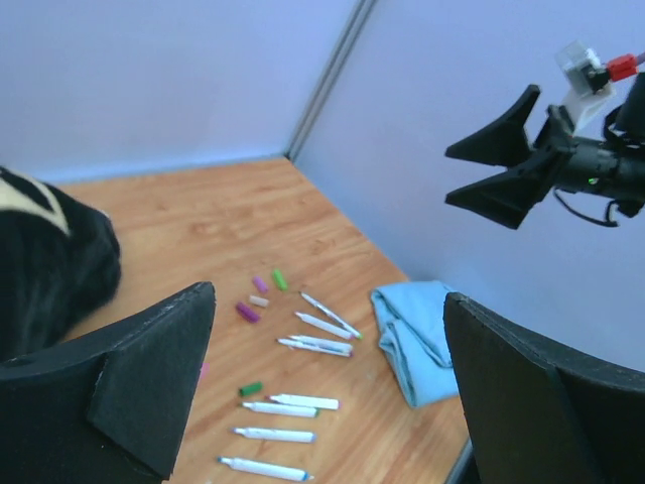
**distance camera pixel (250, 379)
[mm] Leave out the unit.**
531

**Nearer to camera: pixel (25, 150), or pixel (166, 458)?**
pixel (166, 458)

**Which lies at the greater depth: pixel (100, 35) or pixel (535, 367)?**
pixel (100, 35)

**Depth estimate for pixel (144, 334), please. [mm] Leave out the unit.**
94

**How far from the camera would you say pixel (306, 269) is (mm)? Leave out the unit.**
746

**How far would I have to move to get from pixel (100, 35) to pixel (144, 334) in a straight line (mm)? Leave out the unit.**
594

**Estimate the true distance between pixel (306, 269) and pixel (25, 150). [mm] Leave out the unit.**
475

